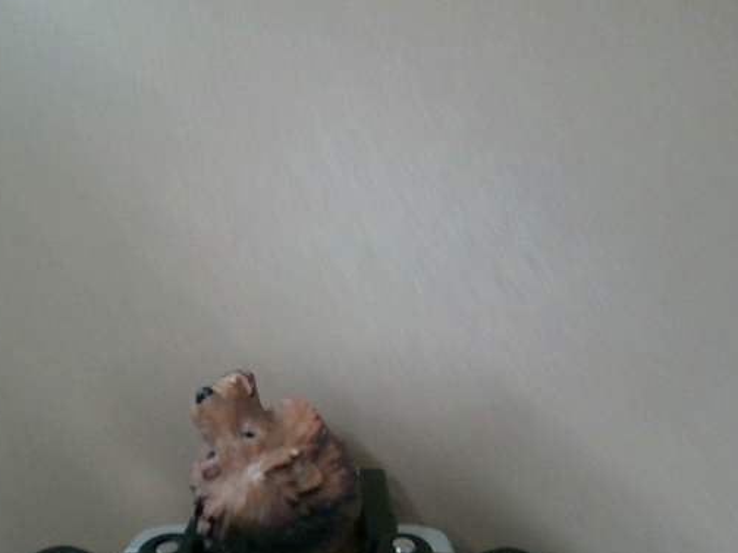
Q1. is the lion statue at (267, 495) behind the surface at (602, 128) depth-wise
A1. no

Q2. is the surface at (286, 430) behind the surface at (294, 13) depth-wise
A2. no

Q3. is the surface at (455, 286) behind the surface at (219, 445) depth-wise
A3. yes

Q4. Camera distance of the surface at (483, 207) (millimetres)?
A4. about 186 mm

